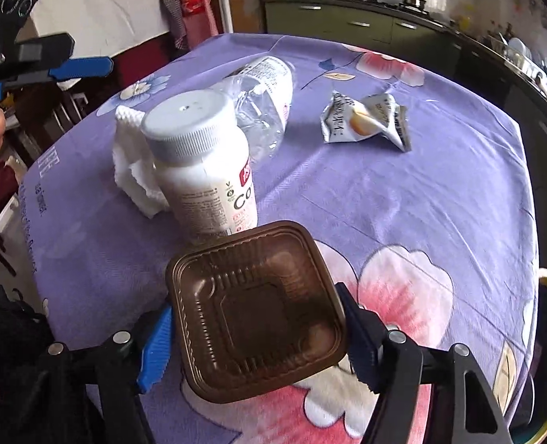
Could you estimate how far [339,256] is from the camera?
13.5cm

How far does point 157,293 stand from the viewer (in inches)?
4.91

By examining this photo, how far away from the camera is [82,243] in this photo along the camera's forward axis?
0.146 metres

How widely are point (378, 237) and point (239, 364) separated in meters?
0.107

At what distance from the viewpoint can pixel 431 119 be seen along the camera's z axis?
0.228 metres

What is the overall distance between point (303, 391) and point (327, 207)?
4.31 inches

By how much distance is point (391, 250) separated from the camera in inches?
5.34

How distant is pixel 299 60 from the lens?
0.335 m

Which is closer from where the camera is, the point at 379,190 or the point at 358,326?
the point at 358,326

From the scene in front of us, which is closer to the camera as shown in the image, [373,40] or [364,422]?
[364,422]

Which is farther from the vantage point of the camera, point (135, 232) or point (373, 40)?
point (373, 40)

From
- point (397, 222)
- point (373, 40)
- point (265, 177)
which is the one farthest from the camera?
point (373, 40)

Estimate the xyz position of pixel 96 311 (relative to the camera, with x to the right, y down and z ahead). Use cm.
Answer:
(-11.0, 5.6, 11.6)

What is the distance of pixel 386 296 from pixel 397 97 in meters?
0.259

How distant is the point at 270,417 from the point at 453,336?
0.356 ft

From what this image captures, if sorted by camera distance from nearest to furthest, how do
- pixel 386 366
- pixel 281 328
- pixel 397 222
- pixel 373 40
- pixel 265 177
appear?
1. pixel 386 366
2. pixel 281 328
3. pixel 397 222
4. pixel 265 177
5. pixel 373 40

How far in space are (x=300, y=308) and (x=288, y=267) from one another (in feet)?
0.064

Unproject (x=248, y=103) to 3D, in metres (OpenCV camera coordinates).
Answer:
(-0.013, -0.067, 0.125)

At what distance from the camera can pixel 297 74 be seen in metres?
0.292

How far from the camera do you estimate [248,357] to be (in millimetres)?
89

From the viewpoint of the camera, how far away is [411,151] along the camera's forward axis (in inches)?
7.51

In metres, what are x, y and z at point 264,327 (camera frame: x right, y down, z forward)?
(-0.003, 0.046, 0.099)

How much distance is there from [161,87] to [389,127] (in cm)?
31.9
